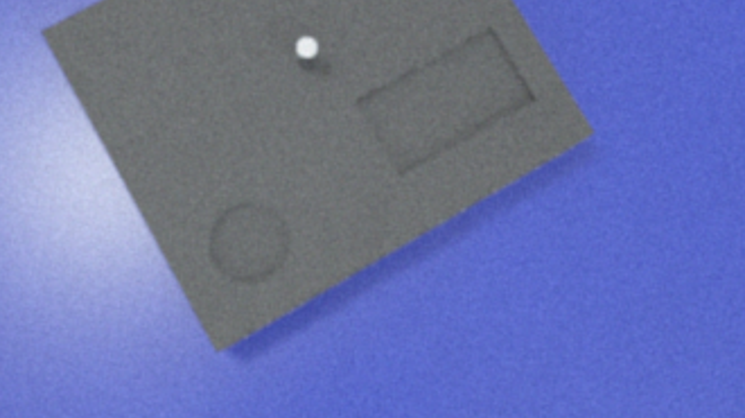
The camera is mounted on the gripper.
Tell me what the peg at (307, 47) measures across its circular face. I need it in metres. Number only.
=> 0.007
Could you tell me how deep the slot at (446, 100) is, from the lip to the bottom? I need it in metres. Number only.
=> 0.004
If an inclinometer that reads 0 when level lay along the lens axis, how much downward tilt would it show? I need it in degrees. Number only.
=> 83
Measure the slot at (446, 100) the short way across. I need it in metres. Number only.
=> 0.032
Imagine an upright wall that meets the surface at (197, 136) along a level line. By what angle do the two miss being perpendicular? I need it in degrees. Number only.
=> 0
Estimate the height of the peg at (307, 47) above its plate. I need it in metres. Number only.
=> 0.018
